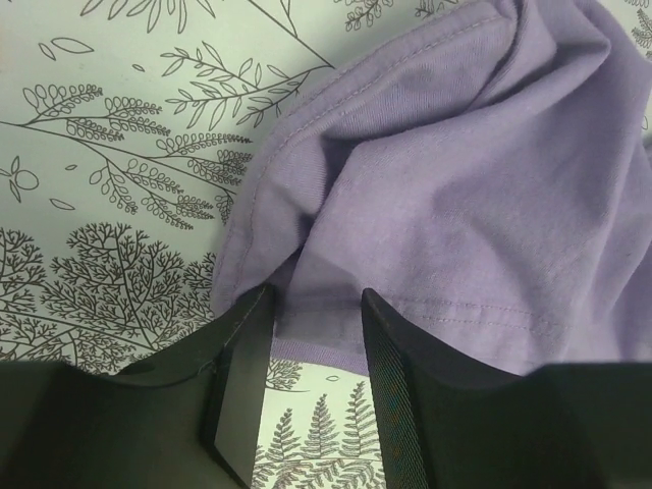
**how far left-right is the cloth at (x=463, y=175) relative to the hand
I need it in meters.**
right: 0.052 metres

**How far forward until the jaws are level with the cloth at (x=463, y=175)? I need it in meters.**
0.027 metres

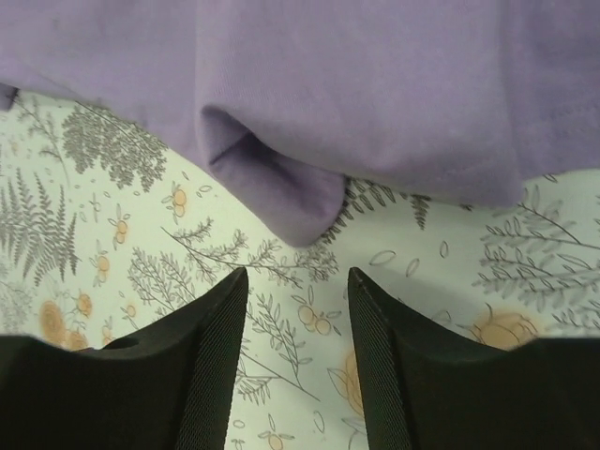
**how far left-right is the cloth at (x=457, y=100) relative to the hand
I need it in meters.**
right: 0.048 metres

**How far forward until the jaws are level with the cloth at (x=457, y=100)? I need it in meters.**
0.018 metres

